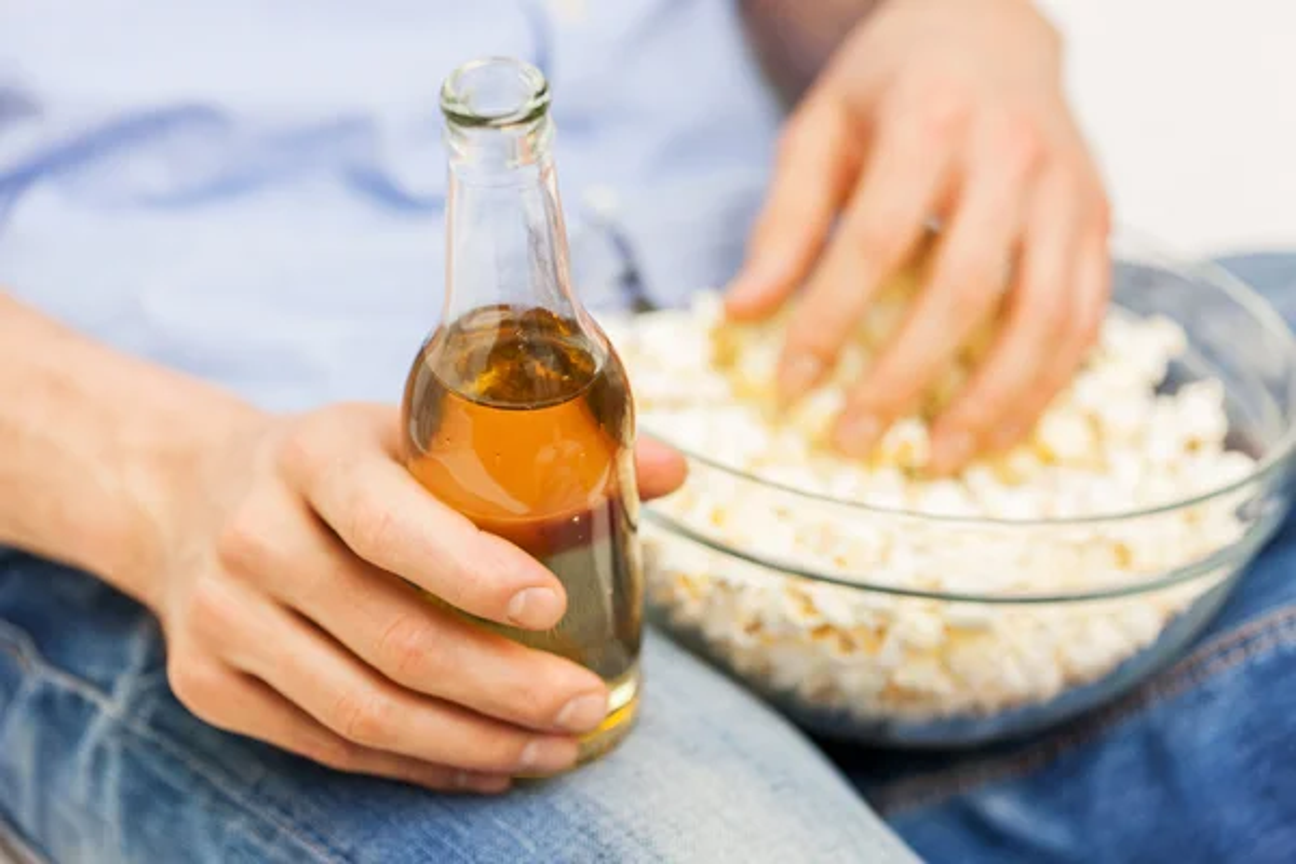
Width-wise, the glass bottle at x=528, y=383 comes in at 5.8 centimetres.
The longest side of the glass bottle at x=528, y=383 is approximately 18.8 centimetres.
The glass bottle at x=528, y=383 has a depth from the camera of 60.5 centimetres.
